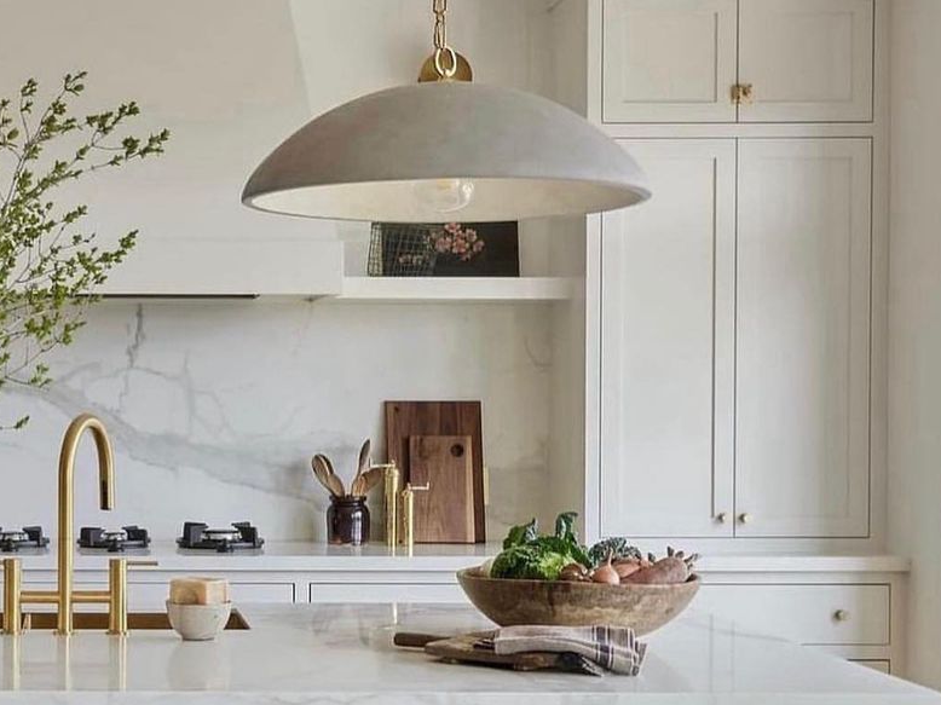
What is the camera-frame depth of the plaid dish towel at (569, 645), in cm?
252.1
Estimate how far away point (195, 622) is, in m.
2.81
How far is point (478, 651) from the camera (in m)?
2.62
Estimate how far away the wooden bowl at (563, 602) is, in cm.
263.5
